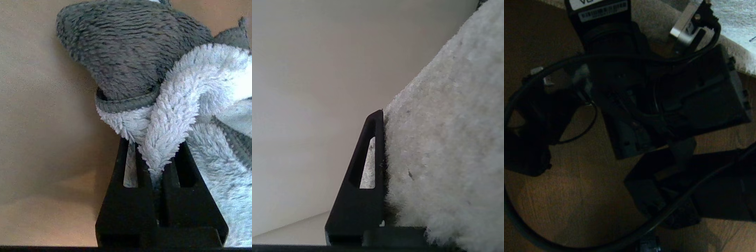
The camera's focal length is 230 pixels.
estimated depth of the spot at <6, 173> (inches) ... 4.4
distance camera to the spot at <8, 159> (inches) ... 4.4
the spot at <76, 199> camera distance (inches) ... 4.8
the spot at <76, 199>–the spot at <42, 64> distance (inches) ... 2.9
depth reading for the spot at <35, 118> (inches) ... 4.5
distance camera to the spot at <24, 21> (inches) ... 4.4
nearest to cam (the spot at <119, 197>|the spot at <42, 64>) ... spot at <119, 197>
